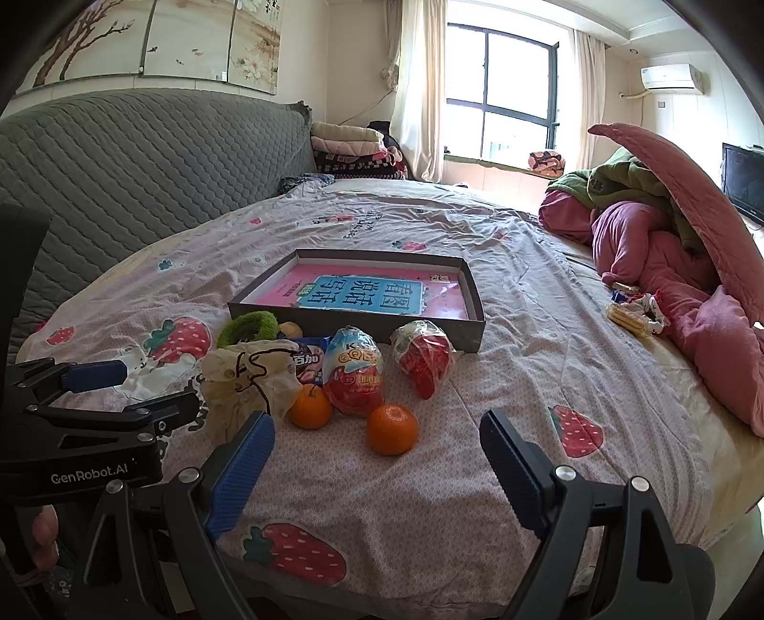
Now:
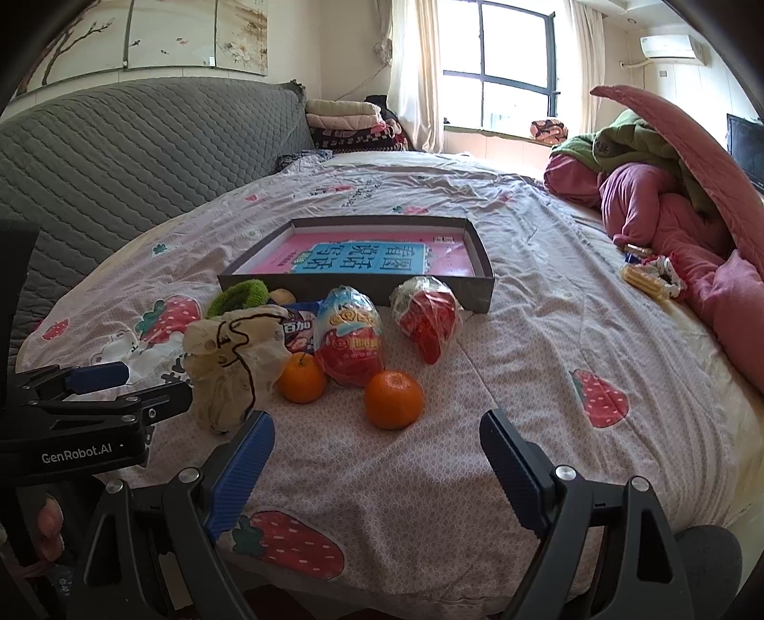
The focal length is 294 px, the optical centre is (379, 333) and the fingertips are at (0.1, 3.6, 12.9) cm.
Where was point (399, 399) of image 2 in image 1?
[397, 430]
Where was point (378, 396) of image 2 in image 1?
[379, 426]
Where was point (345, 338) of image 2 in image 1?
[352, 375]
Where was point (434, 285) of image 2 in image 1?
[431, 329]
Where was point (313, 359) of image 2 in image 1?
[322, 391]
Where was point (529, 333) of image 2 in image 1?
[514, 373]
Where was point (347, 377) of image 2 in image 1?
[352, 408]
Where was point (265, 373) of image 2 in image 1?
[278, 401]
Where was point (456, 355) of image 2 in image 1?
[448, 391]
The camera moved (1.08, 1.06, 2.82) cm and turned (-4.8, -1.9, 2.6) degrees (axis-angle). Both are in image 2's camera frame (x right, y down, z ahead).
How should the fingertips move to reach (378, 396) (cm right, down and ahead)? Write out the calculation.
Same point in image 1: (379, 426)
Lens distortion: too large to triangulate
Depth by eye ≈ 18.4 cm
Right of the camera = (x - centre x) × depth / focal length = (378 - 379) × 18.4 / 294 = -0.1 cm
Down from the camera = (y - centre y) × depth / focal length = (396 - 333) × 18.4 / 294 = 3.9 cm
From the fingertips = (right, down, depth) - fingertips = (-0.1, 3.9, 18.4) - (0.1, 3.6, 12.9) = (-0.2, 0.3, 5.5) cm
If I closed now, would that point be between the fingertips? no
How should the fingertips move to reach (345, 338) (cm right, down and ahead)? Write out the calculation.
Same point in image 1: (352, 375)
Lens distortion: small
Corrected for the turn = (352, 375) rotated by (4.8, 1.9, -2.6) degrees = (363, 351)
Shift in x = 363 - 345 = 18 px
Pixels from centre = 363 - 379 = -16 px
Depth = (focal length × move right - pixels from centre × move ahead) / shift = (294 × 1.08 - (-16) × 2.82) / 18 = (317.52 - (-45.12)) / 18 = 362.64 / 18 = 20.1 cm
Right of the camera = (x - centre x) × depth / focal length = (345 - 379) × 20.1 / 294 = -2.3 cm
Down from the camera = (y - centre y) × depth / focal length = (338 - 333) × 20.1 / 294 = 0.3 cm
From the fingertips = (right, down, depth) - fingertips = (-2.3, 0.3, 20.1) - (0.1, 3.6, 12.9) = (-2.4, -3.3, 7.2) cm
If I closed now, would that point be between the fingertips? no
